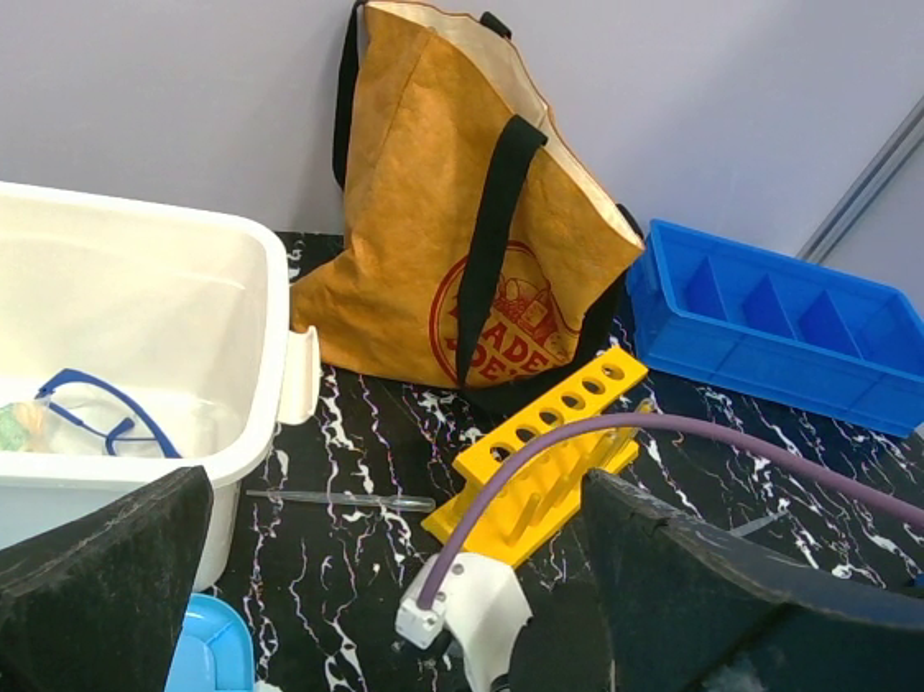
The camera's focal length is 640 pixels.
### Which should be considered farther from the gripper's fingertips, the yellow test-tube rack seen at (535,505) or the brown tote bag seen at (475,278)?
The brown tote bag

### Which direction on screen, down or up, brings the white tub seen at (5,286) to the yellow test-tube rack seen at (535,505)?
Down

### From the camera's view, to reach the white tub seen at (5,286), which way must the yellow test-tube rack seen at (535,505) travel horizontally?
Left

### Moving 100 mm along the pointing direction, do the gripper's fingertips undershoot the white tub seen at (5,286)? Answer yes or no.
Yes

